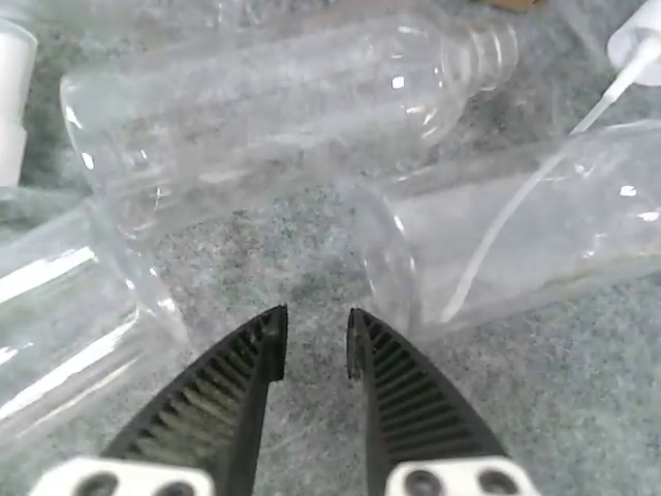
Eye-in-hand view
Q: The spot at pixel [54, 445] is how far from the camera?
1. 0.127 metres
2. 0.081 metres
A: 1.
Q: How distant is the spot at pixel [635, 359] from the spot at pixel [36, 81]?
1. 0.141 metres
2. 0.202 metres
A: 2.
Q: Please verify whether the lens is less than 0.26 metres from the spot at pixel [68, 443].
1. Yes
2. No
A: 1.
Q: How far into the scene is the spot at pixel [105, 278], counting from the camera?
1. 0.265 metres
2. 0.133 metres
3. 0.067 metres
4. 0.527 metres
A: 2.
Q: Looking at this photo, what's the depth of the spot at pixel [525, 197]?
1. 0.148 metres
2. 0.057 metres
3. 0.238 metres
4. 0.092 metres
A: 1.
Q: I want to know how far the spot at pixel [635, 359] is from the camera.
1. 0.298 metres
2. 0.148 metres
A: 2.
Q: If I'm looking through this camera, how far away is the spot at pixel [36, 81]?
1. 0.137 metres
2. 0.087 metres
A: 1.
Q: Quick one: depth of the spot at pixel [74, 132]?
1. 0.136 metres
2. 0.232 metres
3. 0.393 metres
A: 1.
